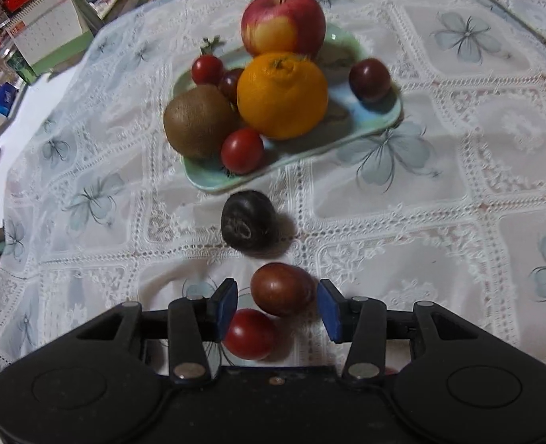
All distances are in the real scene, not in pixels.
Euclidean distance point x=338, y=253 to point x=166, y=7 = 52.0 centimetres
point x=215, y=20/point x=166, y=7 farther from lens = point x=166, y=7
range to point x=399, y=197 = 19.4 centimetres
point x=338, y=253 distance to camera = 19.5 centimetres
point x=466, y=15 observed depth = 21.5 centimetres
camera-to-point x=278, y=217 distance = 21.4 centimetres
point x=452, y=26 z-depth = 22.0 centimetres
